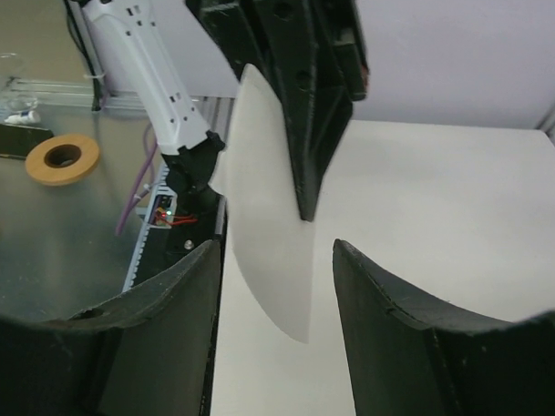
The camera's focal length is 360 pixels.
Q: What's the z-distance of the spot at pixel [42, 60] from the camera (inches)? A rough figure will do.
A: Roughly 33 inches.
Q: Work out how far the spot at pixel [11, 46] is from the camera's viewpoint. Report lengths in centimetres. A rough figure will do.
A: Roughly 86 centimetres.
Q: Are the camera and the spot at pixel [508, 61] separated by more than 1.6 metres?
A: No.
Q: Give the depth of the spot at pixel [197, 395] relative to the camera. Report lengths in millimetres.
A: Roughly 105 millimetres.
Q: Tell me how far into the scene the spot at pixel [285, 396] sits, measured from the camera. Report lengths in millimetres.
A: Roughly 436 millimetres.
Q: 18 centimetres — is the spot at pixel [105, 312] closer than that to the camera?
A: Yes.
